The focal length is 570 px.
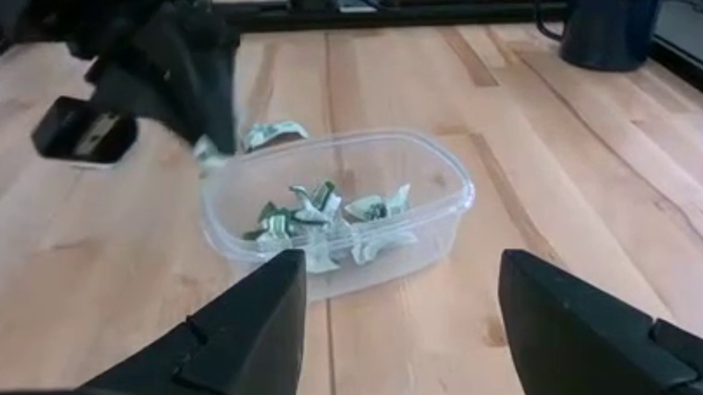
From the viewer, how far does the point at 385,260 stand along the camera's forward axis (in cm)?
30.8

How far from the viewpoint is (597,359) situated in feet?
0.238

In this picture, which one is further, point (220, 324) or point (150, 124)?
point (150, 124)

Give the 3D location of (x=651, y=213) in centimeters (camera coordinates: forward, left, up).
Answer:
(36.0, -19.4, -1.0)

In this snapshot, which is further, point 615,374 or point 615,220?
point 615,220

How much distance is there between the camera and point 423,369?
0.264 metres

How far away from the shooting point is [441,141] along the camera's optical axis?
0.450 m

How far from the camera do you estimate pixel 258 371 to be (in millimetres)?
71

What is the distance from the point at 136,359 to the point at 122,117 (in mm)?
293

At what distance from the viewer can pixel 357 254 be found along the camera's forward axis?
11.54 inches

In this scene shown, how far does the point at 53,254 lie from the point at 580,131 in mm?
394

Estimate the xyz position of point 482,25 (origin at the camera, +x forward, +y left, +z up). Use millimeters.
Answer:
(696, -164, 215)

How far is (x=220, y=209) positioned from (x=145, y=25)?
0.112 meters

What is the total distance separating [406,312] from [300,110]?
0.863 feet

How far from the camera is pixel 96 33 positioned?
11.53 inches

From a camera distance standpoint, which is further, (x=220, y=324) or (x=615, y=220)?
(x=615, y=220)

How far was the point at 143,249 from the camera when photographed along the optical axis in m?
0.342
